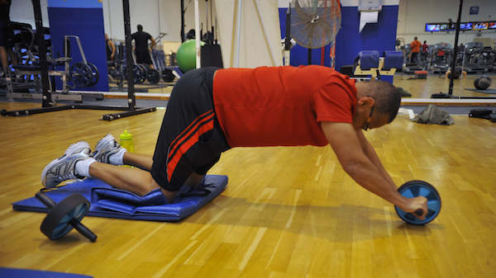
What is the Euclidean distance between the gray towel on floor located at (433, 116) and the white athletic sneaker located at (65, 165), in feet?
They're about 12.8 ft apart.
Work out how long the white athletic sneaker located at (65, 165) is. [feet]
About 1.0 ft.
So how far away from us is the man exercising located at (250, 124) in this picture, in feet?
Looks like 6.5 ft.
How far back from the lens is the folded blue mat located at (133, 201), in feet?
It's about 7.1 ft away.
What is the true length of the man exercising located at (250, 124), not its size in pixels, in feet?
I'd guess 5.0 ft.
